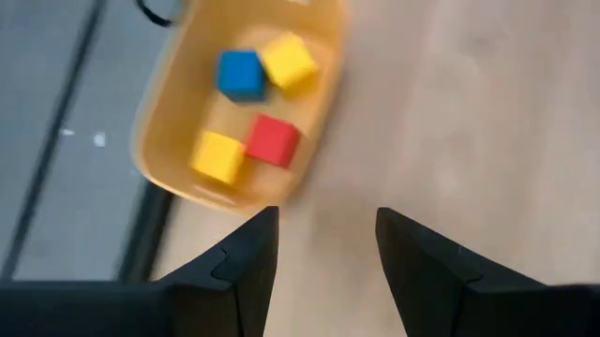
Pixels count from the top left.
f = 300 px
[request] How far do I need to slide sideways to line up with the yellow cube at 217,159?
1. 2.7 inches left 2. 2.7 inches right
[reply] 1
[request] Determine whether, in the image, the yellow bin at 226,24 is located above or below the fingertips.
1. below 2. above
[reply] 2
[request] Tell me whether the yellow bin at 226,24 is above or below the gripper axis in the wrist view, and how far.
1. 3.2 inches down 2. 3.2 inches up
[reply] 2
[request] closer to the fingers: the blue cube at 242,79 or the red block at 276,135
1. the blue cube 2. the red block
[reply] 2
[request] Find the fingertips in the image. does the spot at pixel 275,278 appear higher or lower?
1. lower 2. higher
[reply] 1
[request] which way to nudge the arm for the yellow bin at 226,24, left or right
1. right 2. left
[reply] 2
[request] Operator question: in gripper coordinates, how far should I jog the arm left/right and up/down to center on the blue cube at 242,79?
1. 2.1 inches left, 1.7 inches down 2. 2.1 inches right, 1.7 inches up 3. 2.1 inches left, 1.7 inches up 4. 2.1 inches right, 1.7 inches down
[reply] 3
